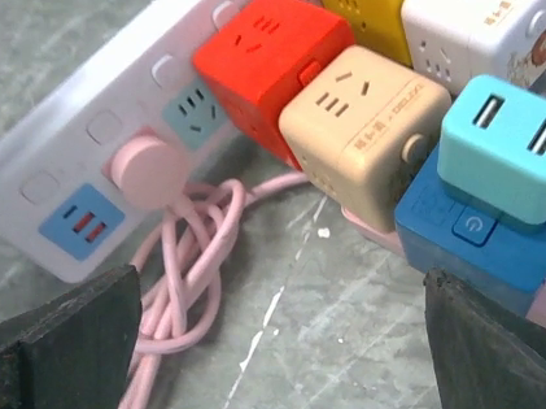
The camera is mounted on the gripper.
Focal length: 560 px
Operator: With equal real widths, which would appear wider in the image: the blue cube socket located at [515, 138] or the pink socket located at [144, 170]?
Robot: the blue cube socket
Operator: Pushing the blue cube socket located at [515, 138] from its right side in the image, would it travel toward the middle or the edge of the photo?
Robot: the middle
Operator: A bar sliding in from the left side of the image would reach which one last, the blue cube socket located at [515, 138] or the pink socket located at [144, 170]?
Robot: the blue cube socket
